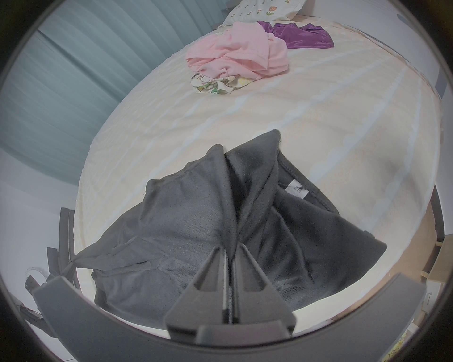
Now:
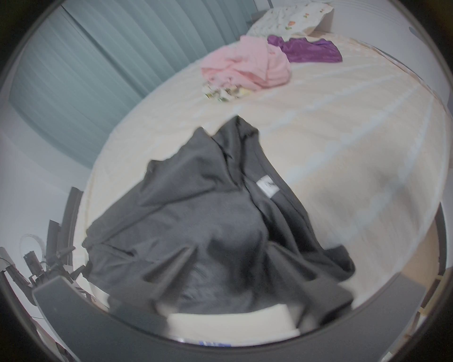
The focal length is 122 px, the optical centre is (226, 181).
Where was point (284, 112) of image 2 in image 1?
[294, 104]
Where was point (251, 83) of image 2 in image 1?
[251, 72]
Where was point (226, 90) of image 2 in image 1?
[223, 81]
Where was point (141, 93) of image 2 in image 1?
[118, 97]
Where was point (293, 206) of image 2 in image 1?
[325, 206]
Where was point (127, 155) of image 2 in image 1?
[114, 167]
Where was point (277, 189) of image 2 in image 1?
[306, 192]
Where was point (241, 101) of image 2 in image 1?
[241, 92]
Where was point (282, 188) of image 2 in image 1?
[311, 190]
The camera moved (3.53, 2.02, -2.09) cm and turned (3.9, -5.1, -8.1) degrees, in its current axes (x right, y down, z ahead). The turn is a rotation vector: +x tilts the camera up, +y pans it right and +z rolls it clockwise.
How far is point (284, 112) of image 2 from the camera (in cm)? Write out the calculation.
Same point in image 1: (294, 104)
Lens distortion: too large to triangulate
Depth by eye ≈ 16.0 cm
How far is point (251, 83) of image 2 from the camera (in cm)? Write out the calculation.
Same point in image 1: (251, 72)
Lens distortion: too large to triangulate
Depth by eye ≈ 19.4 cm
